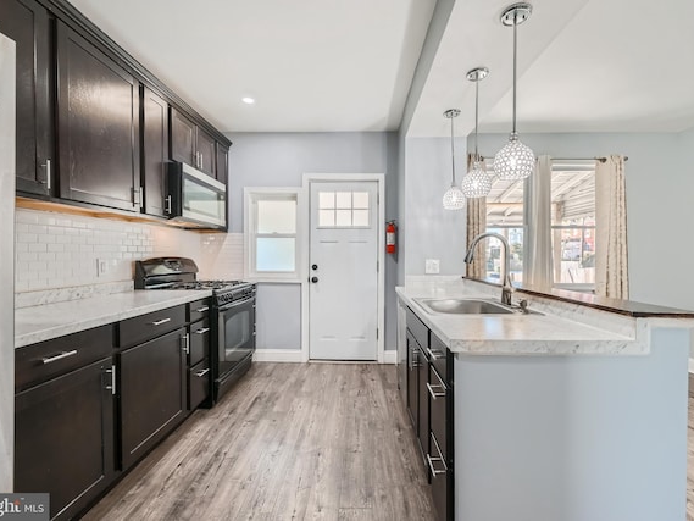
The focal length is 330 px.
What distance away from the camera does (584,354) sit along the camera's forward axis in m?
1.14

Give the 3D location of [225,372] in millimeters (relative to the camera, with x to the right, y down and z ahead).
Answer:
(-1024, 947, 2782)

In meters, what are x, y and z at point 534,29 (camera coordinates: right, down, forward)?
(0.92, -1.13, 1.58)

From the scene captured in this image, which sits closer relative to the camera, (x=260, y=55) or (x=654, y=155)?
(x=260, y=55)

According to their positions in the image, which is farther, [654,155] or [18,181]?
[654,155]

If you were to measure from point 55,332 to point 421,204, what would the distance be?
2686 mm

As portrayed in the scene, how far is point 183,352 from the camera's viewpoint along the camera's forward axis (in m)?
2.29

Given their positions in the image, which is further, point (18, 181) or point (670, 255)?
point (670, 255)

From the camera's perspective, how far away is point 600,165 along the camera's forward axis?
11.8 ft

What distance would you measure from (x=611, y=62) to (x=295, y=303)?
11.4 feet

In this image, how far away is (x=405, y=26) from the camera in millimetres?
1969

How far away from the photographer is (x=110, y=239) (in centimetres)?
250

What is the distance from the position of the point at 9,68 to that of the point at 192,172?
1.86 m

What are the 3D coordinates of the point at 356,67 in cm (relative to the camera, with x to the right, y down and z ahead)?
(8, -144, 244)

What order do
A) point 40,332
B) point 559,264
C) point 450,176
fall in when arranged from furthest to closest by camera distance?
point 559,264
point 450,176
point 40,332

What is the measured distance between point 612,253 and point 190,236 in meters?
4.65

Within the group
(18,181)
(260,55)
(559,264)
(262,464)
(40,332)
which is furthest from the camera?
(559,264)

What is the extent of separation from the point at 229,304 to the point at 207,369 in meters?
0.56

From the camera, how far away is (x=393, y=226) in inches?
142

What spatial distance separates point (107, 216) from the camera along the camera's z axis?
2407 mm

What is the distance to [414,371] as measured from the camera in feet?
6.57

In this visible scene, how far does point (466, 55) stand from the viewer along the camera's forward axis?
1798 mm

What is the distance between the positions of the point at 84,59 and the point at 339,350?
3.19m
